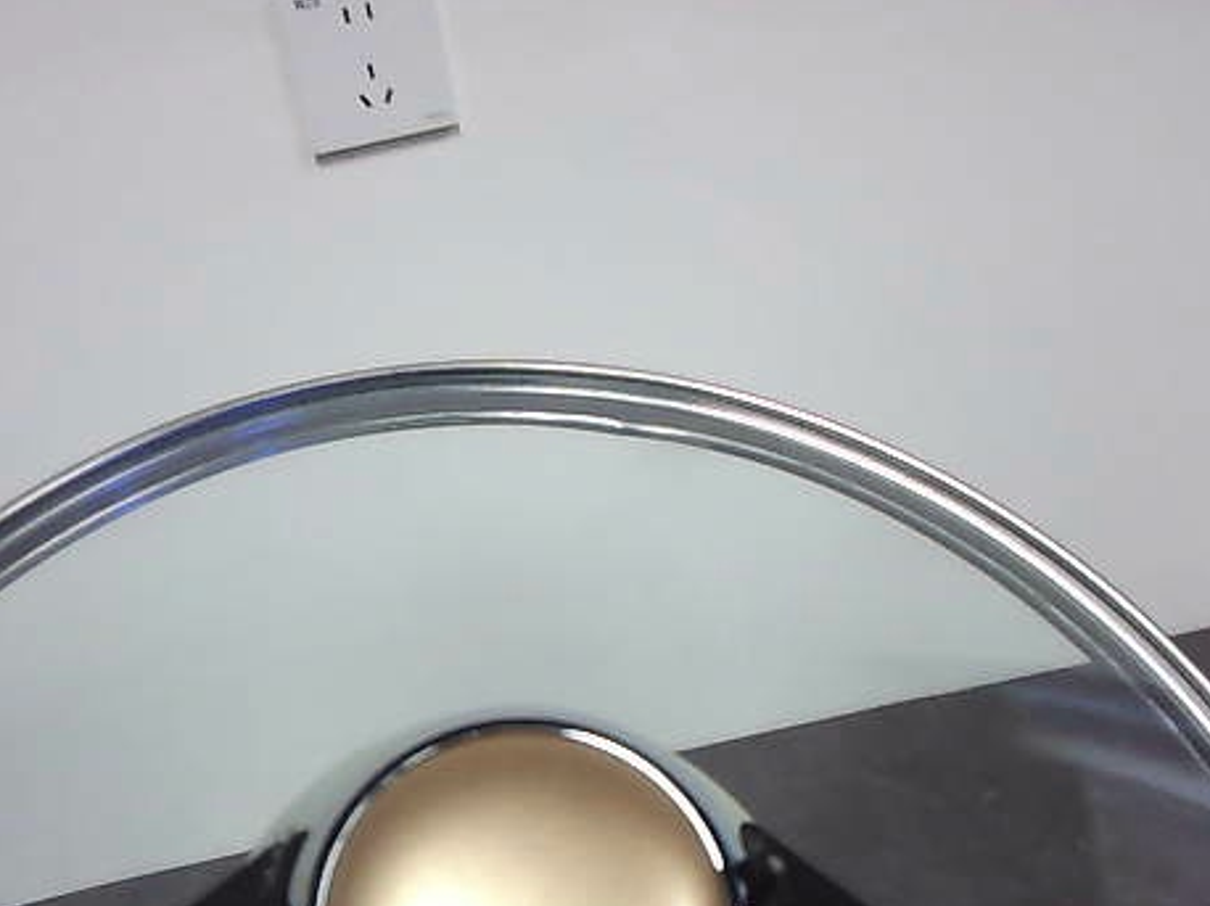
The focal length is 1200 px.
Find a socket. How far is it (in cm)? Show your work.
Position in the image: (363, 67)
Opposite edges: (285, 80), (445, 45)
Apparent size = √((445 − 285)² + (80 − 45)²) = 164 px
True size ≈ 9.8 cm
Depth = focal length × true size / apparent size = 1200 × 9.8 / 164 = 71.7 cm
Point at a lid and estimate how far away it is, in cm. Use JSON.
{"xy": [450, 416], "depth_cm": 27.7}
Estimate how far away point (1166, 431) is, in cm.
84.4
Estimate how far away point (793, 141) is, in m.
0.756
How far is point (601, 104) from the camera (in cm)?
73.8
